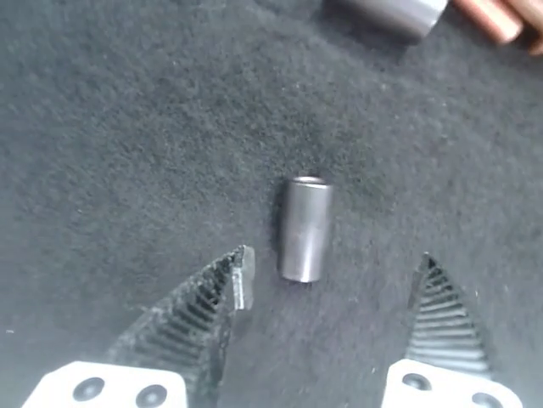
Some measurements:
Input: Next: overall length of the grey metal sleeve seen at x=305, y=228. Answer in centimeters. No need to be exact.
Output: 4 cm
Input: is the grey metal sleeve seen at x=305, y=228 over 0.8 cm wide
Answer yes or no.
Output: yes
Input: Estimate depth: the grey metal sleeve seen at x=305, y=228. Answer in centimeters. No need to be exact.
Output: 15 cm
